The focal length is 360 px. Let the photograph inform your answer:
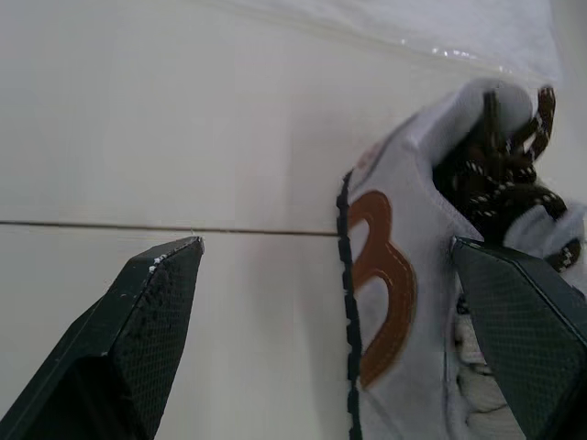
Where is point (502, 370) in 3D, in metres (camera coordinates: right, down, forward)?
(0.044, 0.032, 0.076)

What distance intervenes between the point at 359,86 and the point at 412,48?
49 mm

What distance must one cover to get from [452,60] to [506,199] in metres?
0.144

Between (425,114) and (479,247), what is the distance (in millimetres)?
50

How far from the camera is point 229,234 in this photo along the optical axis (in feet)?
0.476

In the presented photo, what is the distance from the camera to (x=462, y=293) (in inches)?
4.07

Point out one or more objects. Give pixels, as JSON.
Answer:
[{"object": "laces", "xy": [500, 175]}]

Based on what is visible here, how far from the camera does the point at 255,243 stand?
14.6 centimetres

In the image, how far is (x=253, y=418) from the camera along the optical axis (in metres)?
0.120

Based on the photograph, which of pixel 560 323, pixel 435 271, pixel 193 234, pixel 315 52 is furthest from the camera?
pixel 315 52

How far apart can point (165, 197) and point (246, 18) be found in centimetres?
11.2

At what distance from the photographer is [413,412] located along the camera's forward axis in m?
0.110

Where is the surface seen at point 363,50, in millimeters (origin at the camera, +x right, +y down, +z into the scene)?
(38, -94, 199)

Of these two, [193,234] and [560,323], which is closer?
[560,323]

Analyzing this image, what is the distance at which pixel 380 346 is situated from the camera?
11.7 cm

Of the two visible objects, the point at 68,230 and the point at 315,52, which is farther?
the point at 315,52

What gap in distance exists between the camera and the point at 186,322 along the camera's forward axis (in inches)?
3.46

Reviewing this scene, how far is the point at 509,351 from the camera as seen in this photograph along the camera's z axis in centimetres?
7.4
